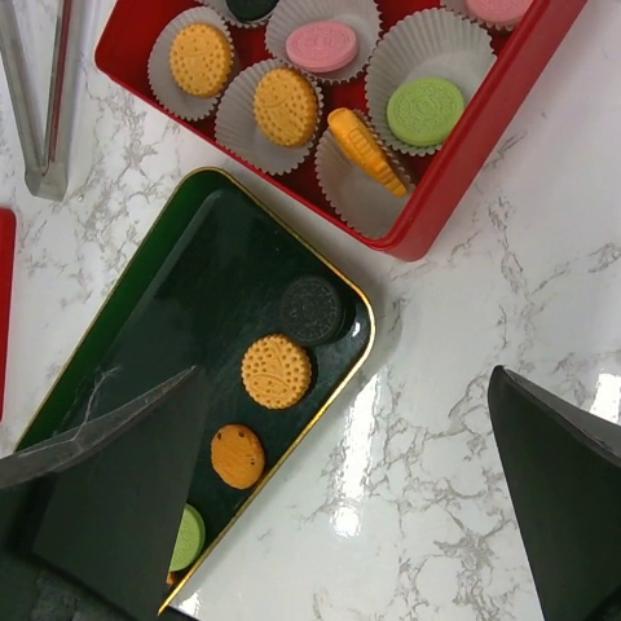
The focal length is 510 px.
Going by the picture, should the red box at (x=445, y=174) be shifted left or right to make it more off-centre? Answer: Right
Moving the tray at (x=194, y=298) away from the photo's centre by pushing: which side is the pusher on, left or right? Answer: Right
